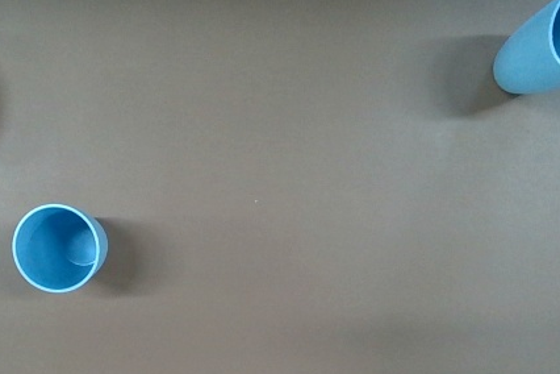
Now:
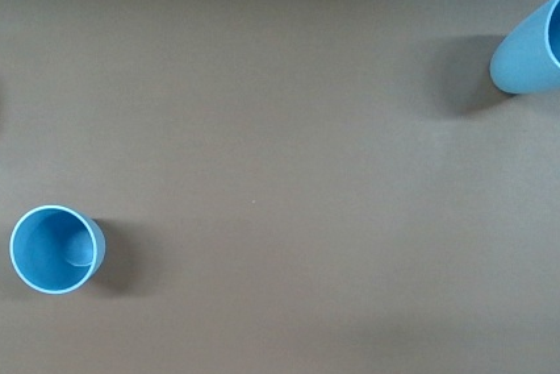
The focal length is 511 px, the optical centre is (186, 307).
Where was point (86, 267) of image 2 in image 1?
[88, 266]
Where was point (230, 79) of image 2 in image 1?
[233, 79]
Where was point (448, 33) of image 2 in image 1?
[452, 33]
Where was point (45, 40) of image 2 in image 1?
[48, 38]
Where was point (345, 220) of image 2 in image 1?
[347, 220]
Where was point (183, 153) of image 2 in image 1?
[186, 152]
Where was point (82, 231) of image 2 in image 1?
[84, 230]
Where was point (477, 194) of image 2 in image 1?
[480, 194]
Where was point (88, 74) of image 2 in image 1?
[91, 73]
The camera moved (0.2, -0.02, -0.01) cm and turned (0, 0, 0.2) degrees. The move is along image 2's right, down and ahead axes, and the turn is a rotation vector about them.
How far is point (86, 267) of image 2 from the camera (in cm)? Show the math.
In image 1: (88, 266)
Lens distortion: small
Corrected for the turn = (88, 266) rotated by (0, 0, -0.2) degrees = (88, 266)
Shift in x = 88 - 86 = 2 px, too small to triangulate
Estimated depth ≈ 55.1 cm
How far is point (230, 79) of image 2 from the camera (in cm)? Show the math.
In image 1: (233, 79)
Lens distortion: small
Corrected for the turn = (233, 79) rotated by (0, 0, -0.2) degrees = (232, 79)
Shift in x = 232 - 230 = 2 px, too small to triangulate
Estimated depth ≈ 52.1 cm
